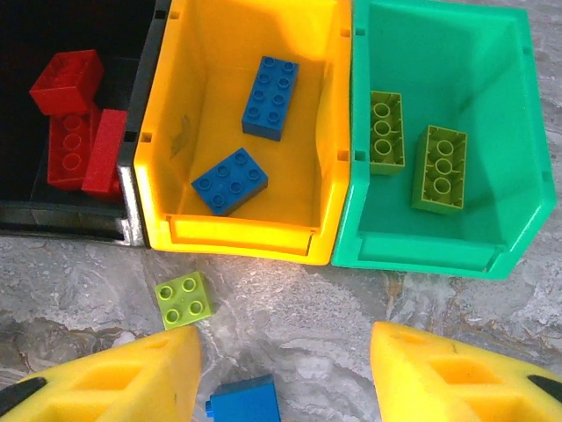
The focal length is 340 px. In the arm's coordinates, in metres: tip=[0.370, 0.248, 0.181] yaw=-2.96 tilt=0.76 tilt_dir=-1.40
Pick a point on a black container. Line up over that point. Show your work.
Black container: at (124, 30)
Spot straight below the gripper: (283, 331)
Gap right in the picture ≈ -0.123 m
Gap up in the picture ≈ 0.229 m
Picture right, in the arm's axes = (cos(yaw), sin(yaw)) = (cos(-2.96), sin(-2.96)) = (-0.984, -0.181)
Picture up, in the arm's axes = (-sin(yaw), cos(yaw)) = (0.181, -0.984)
Move = gap right × picture right + gap up × picture up = -0.123 × (-0.984, -0.181) + 0.229 × (0.181, -0.984) = (0.162, -0.203) m
Target = tip + move = (0.370, 0.248) + (0.162, -0.203) = (0.532, 0.045) m
Length of the move = √(0.162² + (-0.203)²) = 0.260 m
Lined up to begin with (within 0.02 m)? 0.260 ≥ 0.02, so no
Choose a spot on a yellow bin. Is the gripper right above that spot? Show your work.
Yellow bin: at (215, 43)
Spot straight below the gripper: (283, 331)
Gap right in the picture ≈ -0.051 m
Gap up in the picture ≈ 0.218 m
Picture right, in the arm's axes = (cos(yaw), sin(yaw)) = (cos(-2.96), sin(-2.96)) = (-0.984, -0.181)
Picture up, in the arm's axes = (-sin(yaw), cos(yaw)) = (0.181, -0.984)
Move = gap right × picture right + gap up × picture up = -0.051 × (-0.984, -0.181) + 0.218 × (0.181, -0.984) = (0.090, -0.205) m
Target = tip + move = (0.370, 0.248) + (0.090, -0.205) = (0.460, 0.043) m
Length of the move = √(0.090² + (-0.205)²) = 0.224 m
Lined up (within 0.02 m)? 0.224 ≥ 0.02, so no
